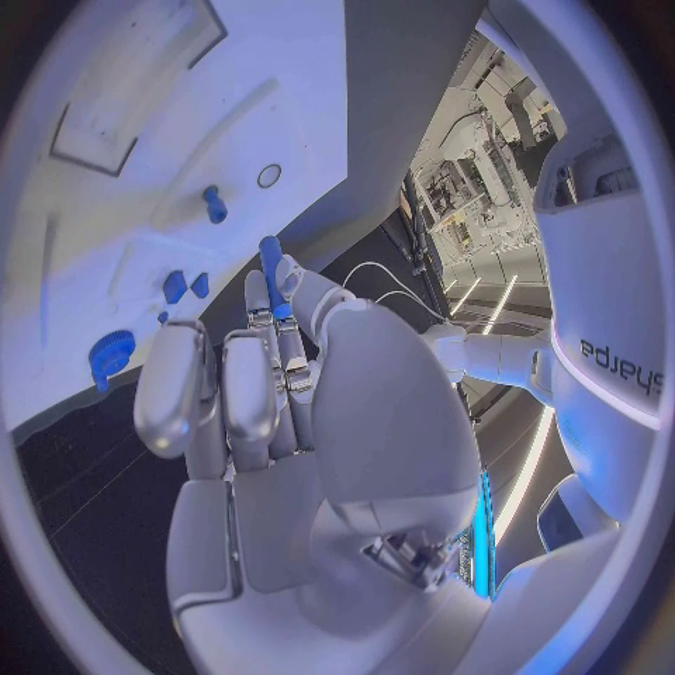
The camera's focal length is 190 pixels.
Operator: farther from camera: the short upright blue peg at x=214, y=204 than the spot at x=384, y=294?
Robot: no
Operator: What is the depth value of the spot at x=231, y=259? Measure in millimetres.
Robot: about 204 mm
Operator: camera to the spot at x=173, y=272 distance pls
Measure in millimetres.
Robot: about 136 mm
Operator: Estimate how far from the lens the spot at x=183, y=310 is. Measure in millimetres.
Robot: about 209 mm
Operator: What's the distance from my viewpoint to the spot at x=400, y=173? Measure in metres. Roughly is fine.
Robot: about 0.31 m
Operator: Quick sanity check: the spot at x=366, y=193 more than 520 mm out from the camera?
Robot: no
